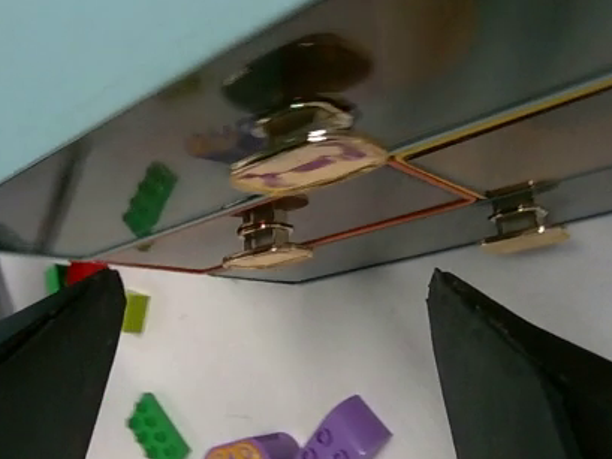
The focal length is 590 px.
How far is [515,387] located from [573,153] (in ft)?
0.405

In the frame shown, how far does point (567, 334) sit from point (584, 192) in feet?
0.265

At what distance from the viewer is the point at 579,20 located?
0.116 m

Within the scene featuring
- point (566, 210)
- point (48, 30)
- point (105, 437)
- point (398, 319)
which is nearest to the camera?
point (48, 30)

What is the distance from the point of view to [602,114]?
0.162m

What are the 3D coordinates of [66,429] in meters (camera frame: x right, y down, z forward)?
(-0.047, 0.040, 0.115)

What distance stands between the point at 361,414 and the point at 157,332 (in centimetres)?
20.8

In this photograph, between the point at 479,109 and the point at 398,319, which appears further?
the point at 398,319

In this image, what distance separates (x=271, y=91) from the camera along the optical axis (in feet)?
0.430

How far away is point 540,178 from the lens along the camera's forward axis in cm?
21.7

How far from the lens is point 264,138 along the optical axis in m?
0.150

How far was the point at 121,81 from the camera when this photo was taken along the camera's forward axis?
133 millimetres

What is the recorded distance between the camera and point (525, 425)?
90mm

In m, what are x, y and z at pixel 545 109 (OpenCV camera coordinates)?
(0.064, -0.032, 0.156)

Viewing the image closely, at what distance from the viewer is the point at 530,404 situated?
3.47 inches

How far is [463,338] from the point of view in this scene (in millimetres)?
124

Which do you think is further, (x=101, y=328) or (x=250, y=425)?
(x=250, y=425)

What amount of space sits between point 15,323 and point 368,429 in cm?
26.4

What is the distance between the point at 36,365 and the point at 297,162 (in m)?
0.073

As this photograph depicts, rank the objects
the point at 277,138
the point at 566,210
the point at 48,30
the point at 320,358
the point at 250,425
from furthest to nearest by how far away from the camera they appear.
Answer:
the point at 250,425 > the point at 320,358 > the point at 566,210 > the point at 48,30 > the point at 277,138

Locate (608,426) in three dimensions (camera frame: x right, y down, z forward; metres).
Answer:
(0.034, 0.022, 0.067)

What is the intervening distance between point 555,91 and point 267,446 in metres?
0.282

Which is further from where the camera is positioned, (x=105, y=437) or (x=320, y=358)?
(x=105, y=437)
